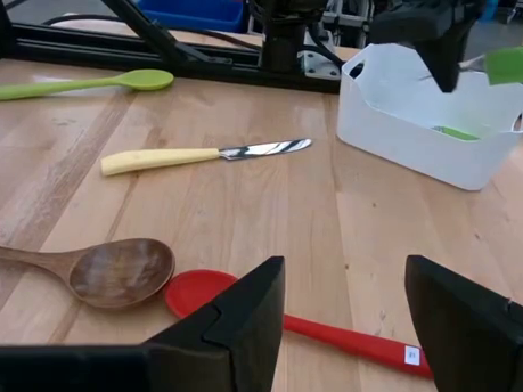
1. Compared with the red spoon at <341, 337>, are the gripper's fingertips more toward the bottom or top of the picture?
Top.
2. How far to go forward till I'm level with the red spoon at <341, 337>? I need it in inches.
About 4.1 in.
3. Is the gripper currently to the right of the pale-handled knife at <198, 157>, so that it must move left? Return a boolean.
True
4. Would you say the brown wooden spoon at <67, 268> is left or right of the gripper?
Left.
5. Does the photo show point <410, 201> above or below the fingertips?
Above.
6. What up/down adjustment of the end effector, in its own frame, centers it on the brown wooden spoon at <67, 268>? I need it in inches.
2.9 in down.
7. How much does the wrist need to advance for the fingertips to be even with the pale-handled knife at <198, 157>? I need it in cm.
About 26.8 cm.
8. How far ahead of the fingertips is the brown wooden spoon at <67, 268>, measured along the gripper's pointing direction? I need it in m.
About 0.127 m.
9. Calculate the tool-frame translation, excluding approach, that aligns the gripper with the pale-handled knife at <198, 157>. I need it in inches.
4.8 in left, 1.1 in down.
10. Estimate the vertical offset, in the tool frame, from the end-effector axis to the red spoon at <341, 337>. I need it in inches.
4.4 in down.
